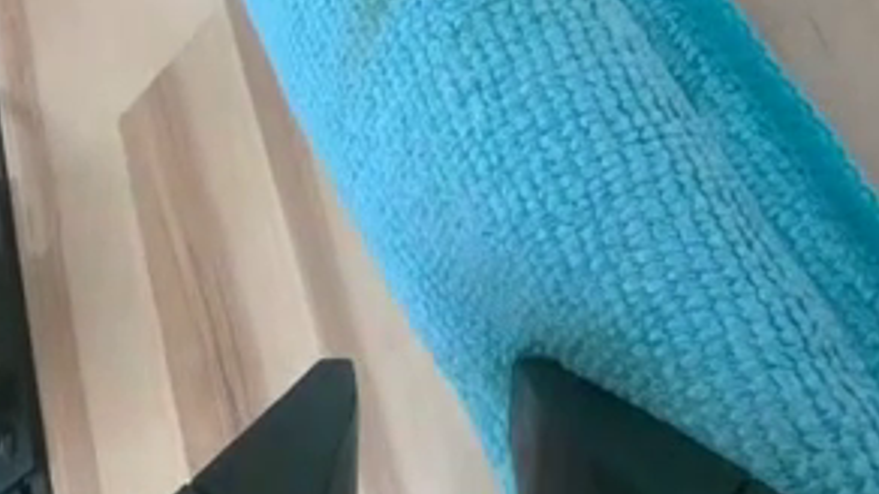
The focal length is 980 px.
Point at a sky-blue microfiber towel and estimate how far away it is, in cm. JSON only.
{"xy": [621, 215], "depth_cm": 10.1}
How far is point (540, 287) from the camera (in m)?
0.10
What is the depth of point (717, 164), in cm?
10.3
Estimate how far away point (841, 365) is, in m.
0.09
